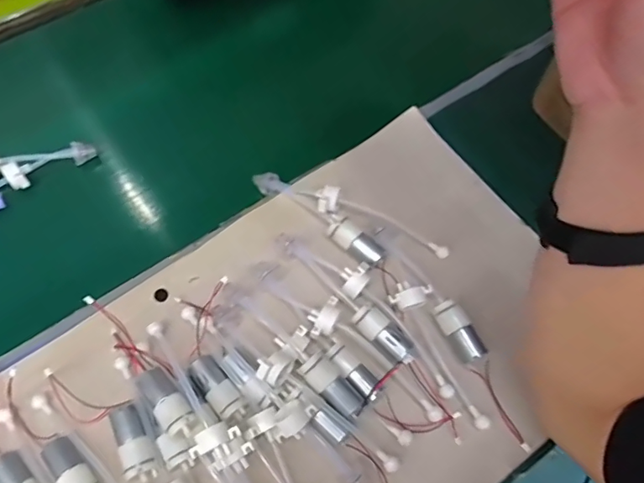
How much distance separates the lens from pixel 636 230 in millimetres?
309

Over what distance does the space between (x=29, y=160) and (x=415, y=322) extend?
440 mm

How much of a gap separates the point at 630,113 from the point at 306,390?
0.952 ft

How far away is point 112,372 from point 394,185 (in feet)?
1.15

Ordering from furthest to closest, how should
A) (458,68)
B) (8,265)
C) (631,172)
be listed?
(458,68) > (8,265) > (631,172)

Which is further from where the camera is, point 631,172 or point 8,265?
point 8,265

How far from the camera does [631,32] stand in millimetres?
256

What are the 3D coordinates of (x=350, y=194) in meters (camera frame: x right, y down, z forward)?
(0.029, -0.050, 0.543)

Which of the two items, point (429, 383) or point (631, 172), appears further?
point (429, 383)

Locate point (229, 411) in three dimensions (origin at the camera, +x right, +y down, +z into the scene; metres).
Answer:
(-0.078, 0.143, 0.403)

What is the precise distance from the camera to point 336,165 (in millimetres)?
550

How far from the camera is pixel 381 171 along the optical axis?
0.56 m

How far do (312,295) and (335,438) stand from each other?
13.5cm

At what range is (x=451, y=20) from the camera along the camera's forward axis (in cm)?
107.2

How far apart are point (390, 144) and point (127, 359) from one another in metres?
0.36

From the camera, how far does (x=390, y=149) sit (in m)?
0.56

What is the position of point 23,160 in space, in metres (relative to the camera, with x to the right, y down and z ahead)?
(-0.324, -0.088, 0.520)

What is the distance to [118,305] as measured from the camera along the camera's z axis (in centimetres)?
45.7

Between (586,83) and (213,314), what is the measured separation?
0.33m

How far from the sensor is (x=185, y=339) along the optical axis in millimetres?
445

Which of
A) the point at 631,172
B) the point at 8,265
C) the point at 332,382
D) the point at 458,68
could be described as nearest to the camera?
the point at 631,172

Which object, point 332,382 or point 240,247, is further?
point 240,247

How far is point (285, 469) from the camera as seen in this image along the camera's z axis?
0.40 meters
